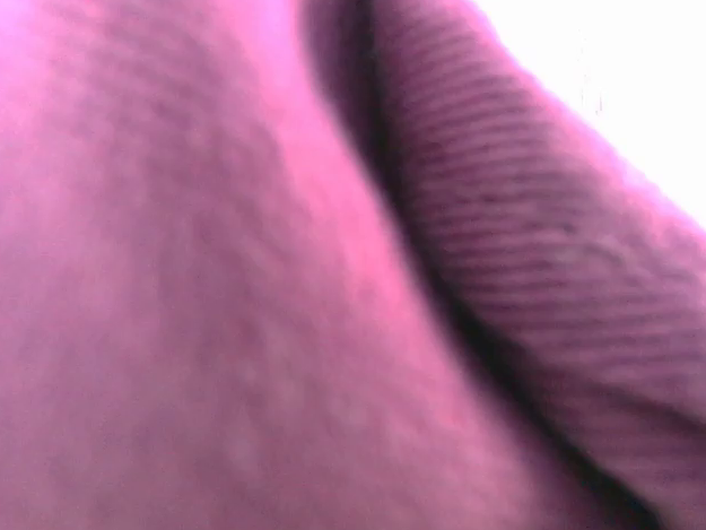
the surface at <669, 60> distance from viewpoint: 22.4 inches
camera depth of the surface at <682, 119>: 22.4 inches
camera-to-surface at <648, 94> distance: 22.9 inches
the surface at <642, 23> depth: 22.7 inches
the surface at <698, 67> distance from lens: 21.9 inches
